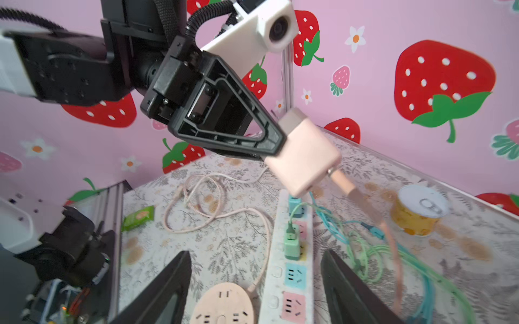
On the wrist cam picture, the white power strip is away from where the fingers aim, vertically, by 0.225 m down.
The side offset from the fingertips to the white power strip works out to 0.050 m to the right.
Moving straight along its axis, the tool tip reaches the level of the white power strip after 0.095 m.
